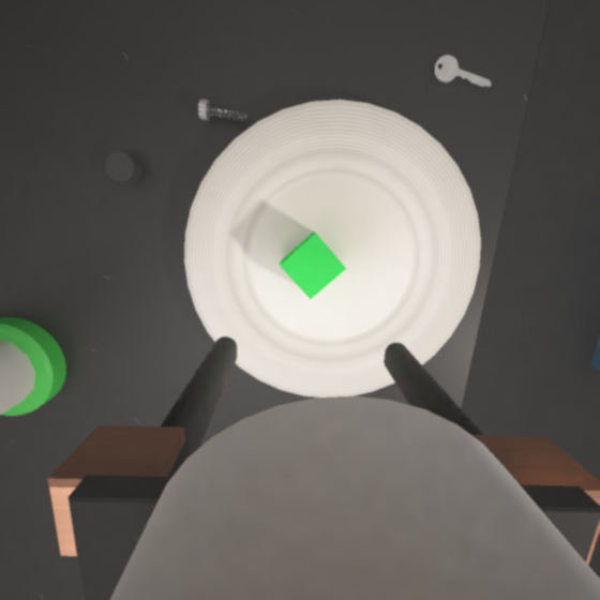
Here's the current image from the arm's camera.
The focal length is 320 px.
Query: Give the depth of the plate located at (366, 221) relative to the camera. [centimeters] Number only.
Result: 27.7
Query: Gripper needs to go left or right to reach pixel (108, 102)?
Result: left
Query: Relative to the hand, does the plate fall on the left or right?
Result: right
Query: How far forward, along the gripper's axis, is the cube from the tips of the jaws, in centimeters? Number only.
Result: 10.6
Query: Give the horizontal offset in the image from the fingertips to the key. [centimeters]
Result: right: 11.8
